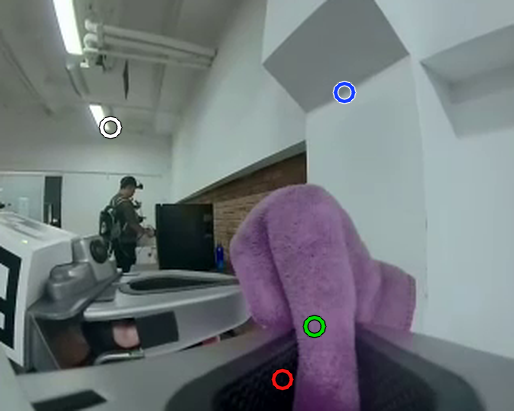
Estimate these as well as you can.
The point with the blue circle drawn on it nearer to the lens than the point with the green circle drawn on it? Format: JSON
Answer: {"answer": false}
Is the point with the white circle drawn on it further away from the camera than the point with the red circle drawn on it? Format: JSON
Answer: {"answer": true}
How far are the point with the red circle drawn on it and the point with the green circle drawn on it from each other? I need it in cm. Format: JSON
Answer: {"answer_cm": 2.4}
